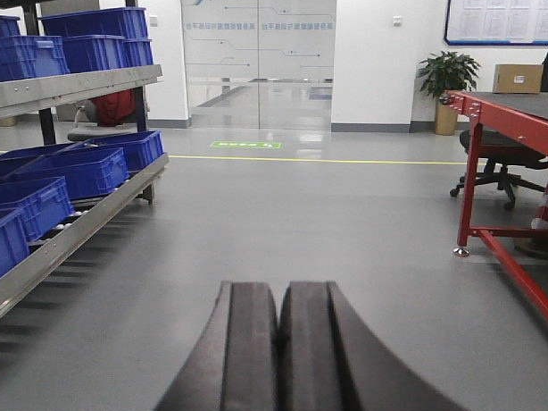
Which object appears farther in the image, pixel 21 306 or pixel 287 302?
pixel 21 306

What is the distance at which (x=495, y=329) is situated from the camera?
1594 mm

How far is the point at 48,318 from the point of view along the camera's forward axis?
1699mm

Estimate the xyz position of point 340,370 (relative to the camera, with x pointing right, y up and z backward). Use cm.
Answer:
(1.3, -3.2, -8.7)

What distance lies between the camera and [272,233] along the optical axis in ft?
7.888

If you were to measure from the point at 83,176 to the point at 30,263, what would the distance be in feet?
2.156

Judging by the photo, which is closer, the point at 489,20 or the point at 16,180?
the point at 16,180

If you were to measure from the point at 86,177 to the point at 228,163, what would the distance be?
6.348 feet

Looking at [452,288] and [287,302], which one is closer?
[287,302]

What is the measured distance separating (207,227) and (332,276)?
2.825 ft

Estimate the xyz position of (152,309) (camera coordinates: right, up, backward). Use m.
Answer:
(-0.474, -0.405, -1.742)

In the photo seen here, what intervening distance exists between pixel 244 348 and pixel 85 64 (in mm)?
2003

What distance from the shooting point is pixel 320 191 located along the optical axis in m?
3.090

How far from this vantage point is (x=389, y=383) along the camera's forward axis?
0.257 feet

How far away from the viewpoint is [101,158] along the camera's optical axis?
87.12 inches

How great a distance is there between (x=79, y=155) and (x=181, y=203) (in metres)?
0.807

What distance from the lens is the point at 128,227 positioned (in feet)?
8.283

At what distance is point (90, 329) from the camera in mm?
1631

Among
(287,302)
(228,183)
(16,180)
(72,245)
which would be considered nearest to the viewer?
(287,302)

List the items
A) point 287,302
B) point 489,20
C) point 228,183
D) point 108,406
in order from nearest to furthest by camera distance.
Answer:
point 287,302 < point 108,406 < point 228,183 < point 489,20

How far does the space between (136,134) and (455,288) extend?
6.266 feet

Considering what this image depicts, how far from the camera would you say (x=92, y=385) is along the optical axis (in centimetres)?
136.8

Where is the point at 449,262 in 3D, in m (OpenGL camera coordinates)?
(0.823, -0.266, -2.083)
